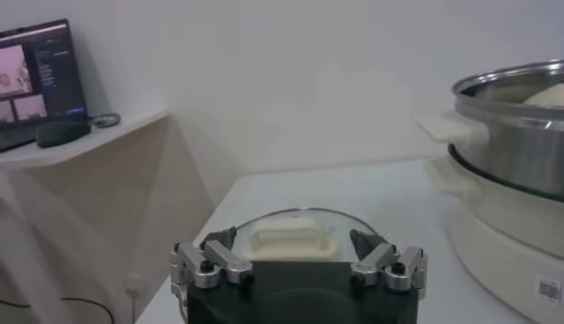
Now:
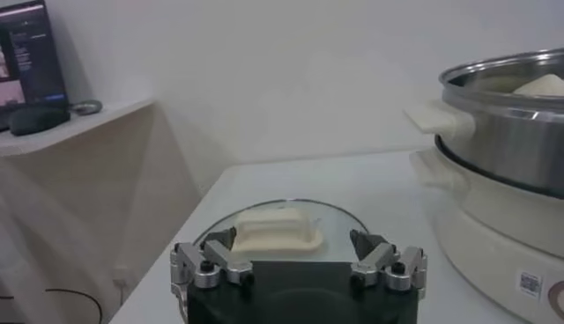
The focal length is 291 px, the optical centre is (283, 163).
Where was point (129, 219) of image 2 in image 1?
[142, 229]
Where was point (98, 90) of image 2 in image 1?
[115, 102]
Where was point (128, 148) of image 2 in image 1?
[143, 159]
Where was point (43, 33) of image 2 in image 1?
[66, 50]
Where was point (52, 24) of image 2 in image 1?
[74, 41]
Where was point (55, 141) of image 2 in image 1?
[78, 152]
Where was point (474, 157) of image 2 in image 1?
[488, 165]
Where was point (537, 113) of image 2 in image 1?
[550, 122]
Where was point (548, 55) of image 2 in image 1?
[559, 65]
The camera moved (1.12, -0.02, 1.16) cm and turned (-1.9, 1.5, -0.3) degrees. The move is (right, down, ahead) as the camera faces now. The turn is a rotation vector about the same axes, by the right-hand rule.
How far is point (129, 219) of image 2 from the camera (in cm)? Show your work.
Match in image 1: (142, 229)
Lens distortion: small
Without the rotation = (142, 229) rotated by (1.9, -1.5, 0.3) degrees = (133, 219)
Disparity in x = 133 - 129 = 4 px, too small to triangulate
Depth by eye ≈ 95.2 cm
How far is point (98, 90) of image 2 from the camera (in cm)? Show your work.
Match in image 1: (115, 102)
Lens distortion: small
Without the rotation = (115, 102) rotated by (1.9, -1.5, 0.3) degrees = (104, 90)
Disparity in x = 104 - 98 = 6 px, too small to triangulate
Depth by eye ≈ 79.2 cm
